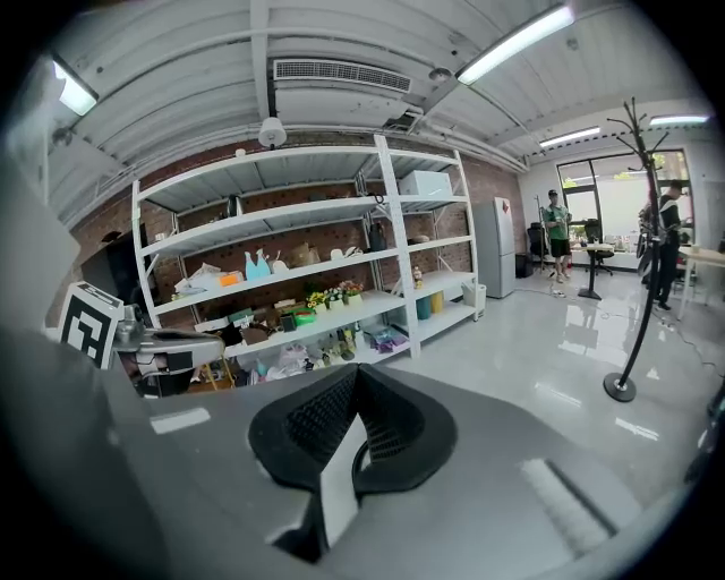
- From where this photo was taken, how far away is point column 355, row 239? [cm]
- Roughly 183.5 centimetres.
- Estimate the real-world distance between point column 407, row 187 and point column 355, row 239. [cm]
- Roughly 75.8 centimetres.
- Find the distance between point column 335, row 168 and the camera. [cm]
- Roughly 134.5 centimetres.
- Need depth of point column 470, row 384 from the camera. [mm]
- Roughly 1013 millimetres.
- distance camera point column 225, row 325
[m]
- Roughly 1.215 metres.
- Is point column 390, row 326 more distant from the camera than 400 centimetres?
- Nope.
